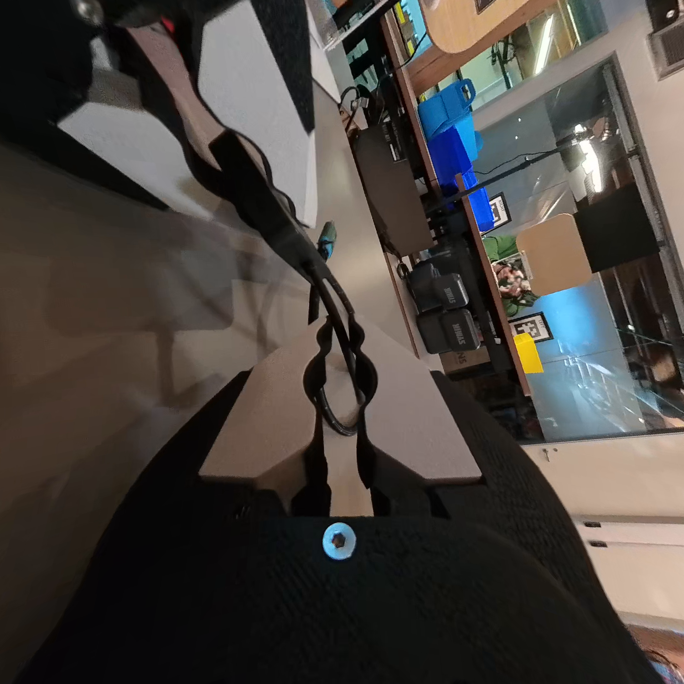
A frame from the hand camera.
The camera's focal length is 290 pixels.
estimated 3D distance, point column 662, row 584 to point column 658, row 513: 0.8 metres
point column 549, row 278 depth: 1.4 metres
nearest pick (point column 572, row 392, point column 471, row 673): point column 471, row 673
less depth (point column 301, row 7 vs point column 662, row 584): point column 301, row 7
